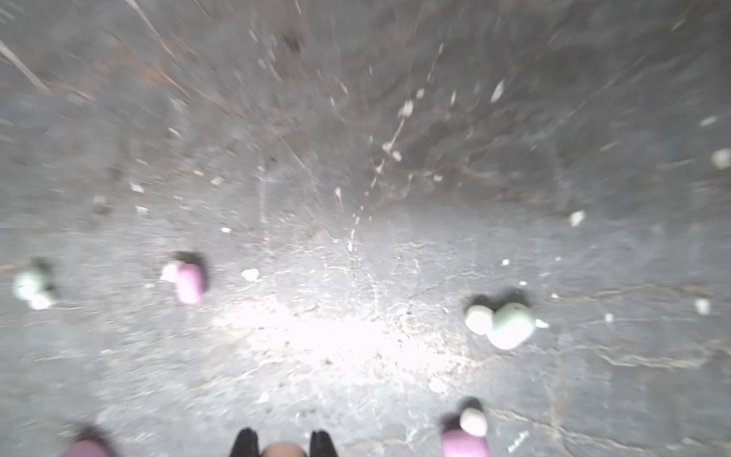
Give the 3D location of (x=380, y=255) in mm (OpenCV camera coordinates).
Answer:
(5, 13, 190)

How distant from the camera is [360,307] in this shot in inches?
7.67

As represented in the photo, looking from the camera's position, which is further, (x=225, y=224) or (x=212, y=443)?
(x=212, y=443)

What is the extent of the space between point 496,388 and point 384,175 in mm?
114

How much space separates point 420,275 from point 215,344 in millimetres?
124

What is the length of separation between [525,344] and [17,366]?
33.5 cm

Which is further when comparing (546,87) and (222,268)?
(222,268)

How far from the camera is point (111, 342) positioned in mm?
209

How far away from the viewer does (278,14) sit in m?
0.174

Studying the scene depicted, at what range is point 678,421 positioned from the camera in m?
0.195

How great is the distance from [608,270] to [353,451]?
0.153 m

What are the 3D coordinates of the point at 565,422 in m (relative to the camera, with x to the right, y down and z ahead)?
(0.093, 0.088, 0.198)

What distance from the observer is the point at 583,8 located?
171mm

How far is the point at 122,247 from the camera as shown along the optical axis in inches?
7.79

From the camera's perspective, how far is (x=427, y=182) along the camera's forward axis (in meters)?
0.184

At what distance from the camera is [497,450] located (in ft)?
0.665

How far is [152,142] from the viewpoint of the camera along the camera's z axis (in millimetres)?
187

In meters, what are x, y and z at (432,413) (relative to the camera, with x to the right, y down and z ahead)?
(0.033, 0.092, 0.202)

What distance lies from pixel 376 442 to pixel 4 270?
271 mm

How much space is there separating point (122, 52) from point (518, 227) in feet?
0.726
